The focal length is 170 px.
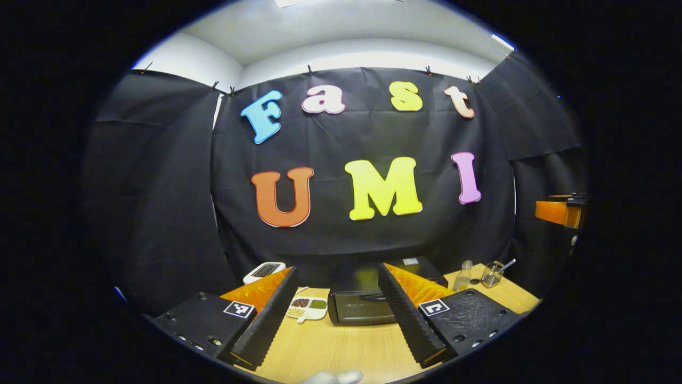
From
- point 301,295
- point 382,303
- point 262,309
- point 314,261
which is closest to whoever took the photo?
point 262,309

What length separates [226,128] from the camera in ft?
2.337

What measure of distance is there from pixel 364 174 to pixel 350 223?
0.802 ft

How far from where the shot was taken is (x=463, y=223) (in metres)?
0.644

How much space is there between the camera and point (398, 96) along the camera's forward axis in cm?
71.7

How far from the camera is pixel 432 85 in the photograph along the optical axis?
68.4 cm

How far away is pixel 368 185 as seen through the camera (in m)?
0.711

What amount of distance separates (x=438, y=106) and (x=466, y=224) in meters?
0.702

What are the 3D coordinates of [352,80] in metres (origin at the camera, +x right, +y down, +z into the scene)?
(0.074, -0.719, 0.727)

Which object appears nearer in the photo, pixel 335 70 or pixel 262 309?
pixel 262 309

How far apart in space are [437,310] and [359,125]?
31.66 inches

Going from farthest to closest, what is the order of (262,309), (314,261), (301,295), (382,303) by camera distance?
(314,261) → (301,295) → (382,303) → (262,309)

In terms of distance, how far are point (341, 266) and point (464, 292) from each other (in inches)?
19.78

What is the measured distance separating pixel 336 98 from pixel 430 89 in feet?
1.829

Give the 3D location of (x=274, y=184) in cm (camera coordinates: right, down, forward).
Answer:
(-29.0, -5.9, 71.5)

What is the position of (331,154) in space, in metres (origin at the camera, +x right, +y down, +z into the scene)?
(-0.034, -0.206, 0.733)

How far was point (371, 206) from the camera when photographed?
0.706 meters

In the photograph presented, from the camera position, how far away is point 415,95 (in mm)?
708

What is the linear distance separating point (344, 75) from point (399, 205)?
0.847 m

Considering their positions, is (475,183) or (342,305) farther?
(475,183)

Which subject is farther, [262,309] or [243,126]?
[243,126]

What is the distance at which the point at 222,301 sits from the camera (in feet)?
0.198

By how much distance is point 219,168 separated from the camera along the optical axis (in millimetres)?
683
